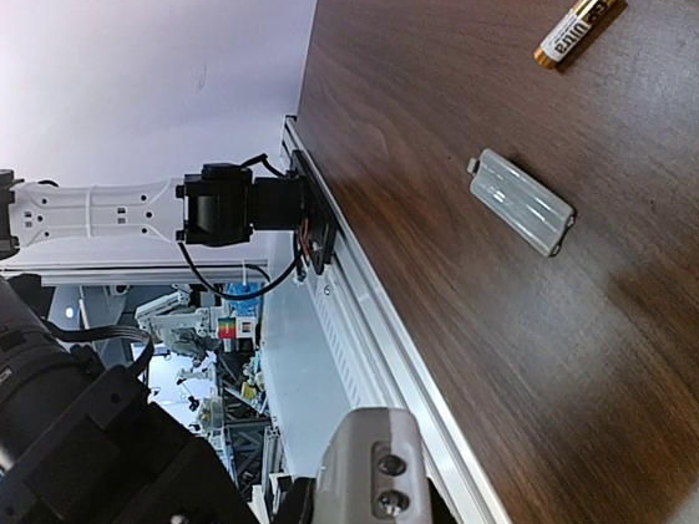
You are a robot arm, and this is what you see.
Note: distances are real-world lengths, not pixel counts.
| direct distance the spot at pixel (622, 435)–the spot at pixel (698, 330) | 48 millimeters |
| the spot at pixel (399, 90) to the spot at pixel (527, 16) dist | 132 millimeters |
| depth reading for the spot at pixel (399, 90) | 281 millimeters |
